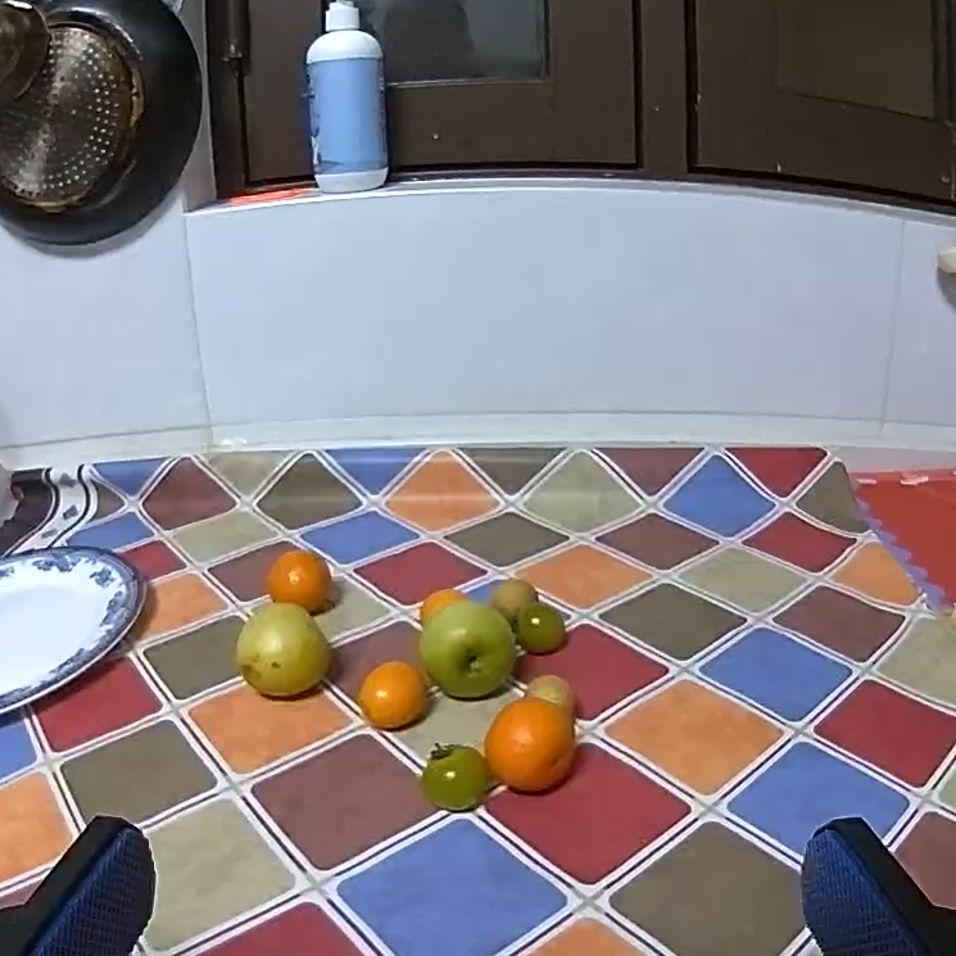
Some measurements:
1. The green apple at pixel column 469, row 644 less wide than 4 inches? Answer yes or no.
Yes.
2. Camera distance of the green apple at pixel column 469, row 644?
390 millimetres.
